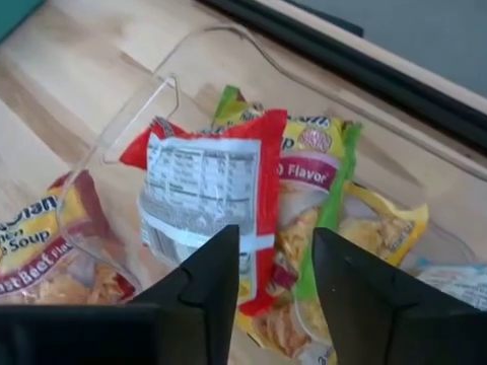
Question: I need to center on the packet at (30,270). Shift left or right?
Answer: left

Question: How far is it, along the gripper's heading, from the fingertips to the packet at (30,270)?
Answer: ~11.5 centimetres

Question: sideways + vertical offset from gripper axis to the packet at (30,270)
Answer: left 17.6 centimetres and down 9.5 centimetres

